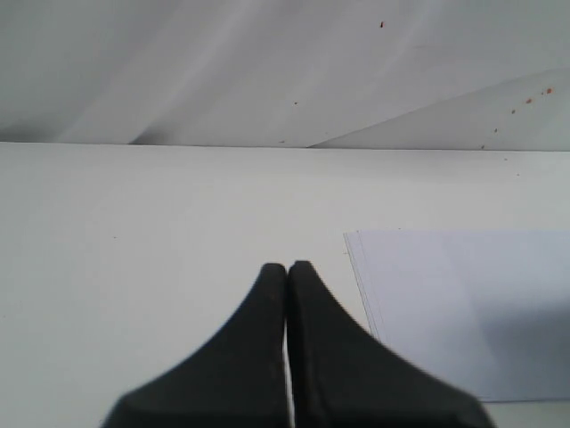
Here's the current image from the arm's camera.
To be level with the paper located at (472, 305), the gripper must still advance 24.4 cm.
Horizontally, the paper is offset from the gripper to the right.
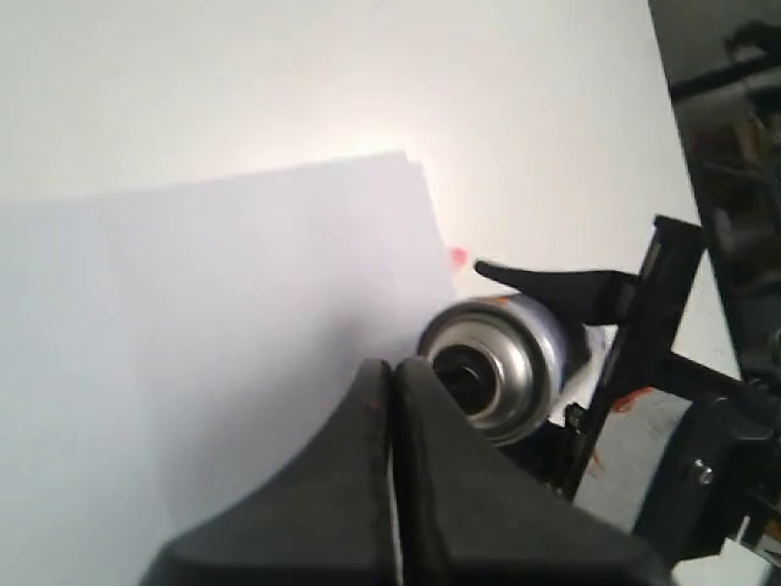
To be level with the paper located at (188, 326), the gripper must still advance 13.8 cm.
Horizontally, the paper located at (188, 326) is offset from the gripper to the left.
